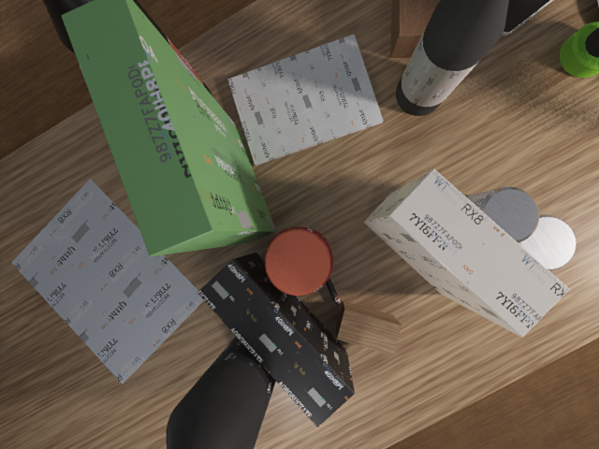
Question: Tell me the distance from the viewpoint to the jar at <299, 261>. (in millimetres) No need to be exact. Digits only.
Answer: 401

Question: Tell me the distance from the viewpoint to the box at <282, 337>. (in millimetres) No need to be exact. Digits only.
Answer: 400

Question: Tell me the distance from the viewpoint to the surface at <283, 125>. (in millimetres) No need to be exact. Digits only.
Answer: 540

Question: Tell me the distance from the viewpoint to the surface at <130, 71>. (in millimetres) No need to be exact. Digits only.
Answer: 245

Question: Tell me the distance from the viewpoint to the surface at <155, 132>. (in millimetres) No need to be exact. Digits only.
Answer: 242

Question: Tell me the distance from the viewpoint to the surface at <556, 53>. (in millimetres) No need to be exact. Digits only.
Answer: 521

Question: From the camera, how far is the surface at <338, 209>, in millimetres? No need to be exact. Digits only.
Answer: 542

